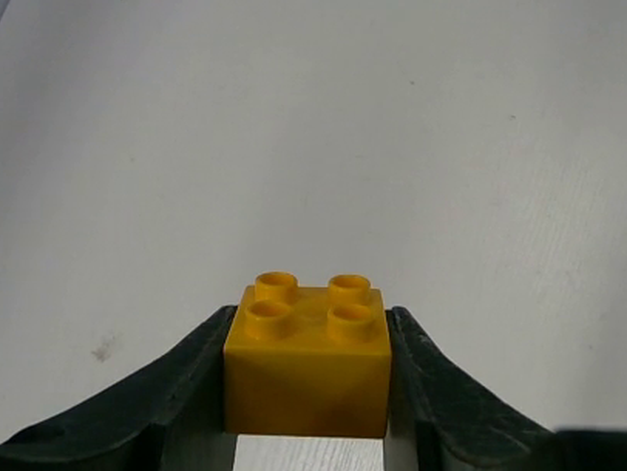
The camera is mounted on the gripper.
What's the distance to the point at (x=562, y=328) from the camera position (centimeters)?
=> 30.7cm.
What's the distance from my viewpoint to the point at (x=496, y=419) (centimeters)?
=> 8.0cm.
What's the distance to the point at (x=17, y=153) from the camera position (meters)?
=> 0.498m.
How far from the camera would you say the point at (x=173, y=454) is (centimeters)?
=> 8.5cm.
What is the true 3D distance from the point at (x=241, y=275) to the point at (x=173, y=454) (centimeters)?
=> 30.3cm.
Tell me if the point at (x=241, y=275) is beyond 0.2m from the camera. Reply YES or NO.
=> YES.
